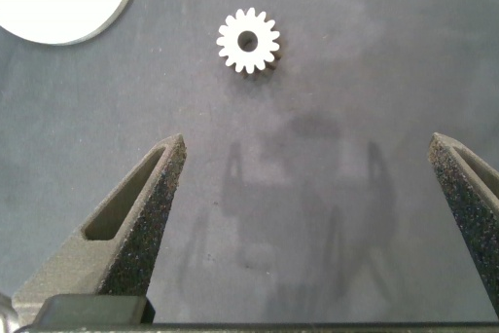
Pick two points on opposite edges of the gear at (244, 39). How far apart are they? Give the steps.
Physical size ≈ 3.9 cm
Edges: (218, 38), (275, 42)
Size in pixels = √((275 - 218)² + (42 - 38)²) = 57 px
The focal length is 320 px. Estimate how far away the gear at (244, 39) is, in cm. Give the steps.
Depth = focal length · physical size / size in pixels = 320 · 3.9 / 57 = 21.9 cm
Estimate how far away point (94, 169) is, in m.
0.26
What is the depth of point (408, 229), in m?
0.24
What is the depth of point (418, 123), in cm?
23.3
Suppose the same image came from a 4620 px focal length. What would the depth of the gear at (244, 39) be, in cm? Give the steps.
Depth = focal length · physical size / size in pixels = 4620 · 3.9 / 57 = 316.1 cm
